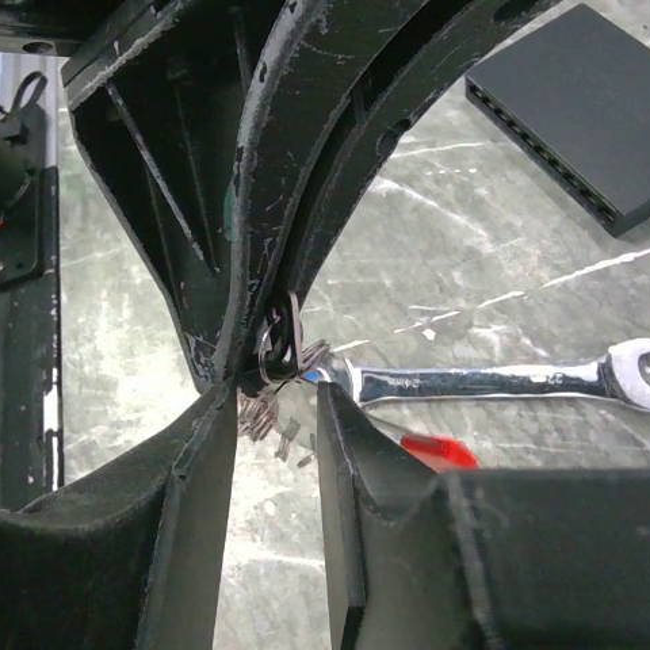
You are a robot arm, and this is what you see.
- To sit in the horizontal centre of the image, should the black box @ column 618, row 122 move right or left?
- left
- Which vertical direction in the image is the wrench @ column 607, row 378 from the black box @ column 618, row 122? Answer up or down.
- down
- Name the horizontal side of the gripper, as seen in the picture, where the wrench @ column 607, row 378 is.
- right
